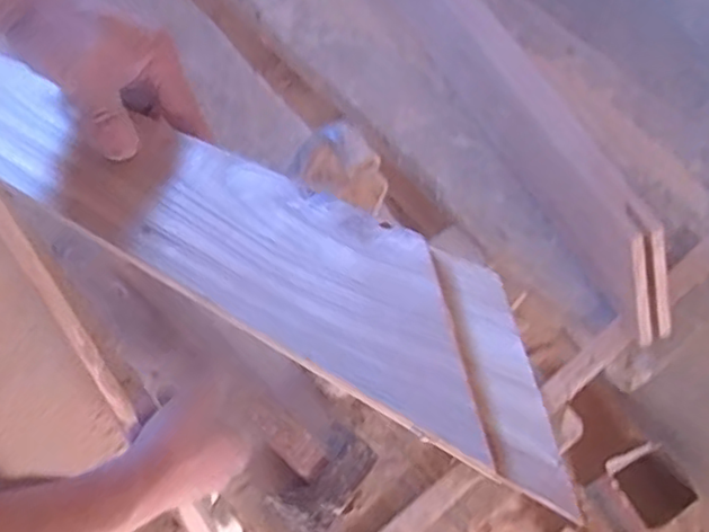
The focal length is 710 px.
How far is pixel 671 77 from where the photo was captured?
1.025 m

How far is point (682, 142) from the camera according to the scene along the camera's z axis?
873 millimetres

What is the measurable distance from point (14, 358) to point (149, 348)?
2.659 ft

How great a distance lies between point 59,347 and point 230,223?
3.566ft

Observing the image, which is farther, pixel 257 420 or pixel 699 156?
pixel 699 156

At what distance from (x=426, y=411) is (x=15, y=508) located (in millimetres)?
237

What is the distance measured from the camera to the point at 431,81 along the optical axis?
0.867 metres

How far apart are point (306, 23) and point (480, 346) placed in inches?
25.48

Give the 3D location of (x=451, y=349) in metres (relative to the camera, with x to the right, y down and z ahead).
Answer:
(0.041, 0.037, 0.313)

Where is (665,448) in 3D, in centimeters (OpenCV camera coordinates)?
(55.6, 33.1, 135.4)

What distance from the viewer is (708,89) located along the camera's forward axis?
0.991 metres

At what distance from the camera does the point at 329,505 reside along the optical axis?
0.573m

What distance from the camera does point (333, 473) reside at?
58.2 centimetres

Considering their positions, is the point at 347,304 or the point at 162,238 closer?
the point at 347,304

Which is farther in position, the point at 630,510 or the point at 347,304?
the point at 630,510

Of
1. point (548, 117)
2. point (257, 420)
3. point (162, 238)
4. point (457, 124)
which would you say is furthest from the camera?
point (457, 124)

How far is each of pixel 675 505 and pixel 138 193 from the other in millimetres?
1174

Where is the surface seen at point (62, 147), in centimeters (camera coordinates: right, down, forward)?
(-18.7, -7.6, 43.7)

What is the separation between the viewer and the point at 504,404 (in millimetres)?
310

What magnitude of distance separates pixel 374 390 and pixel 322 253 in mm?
76

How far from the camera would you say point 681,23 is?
96.8 centimetres

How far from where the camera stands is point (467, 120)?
0.834m

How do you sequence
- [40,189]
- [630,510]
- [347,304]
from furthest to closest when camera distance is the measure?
[630,510] > [40,189] > [347,304]
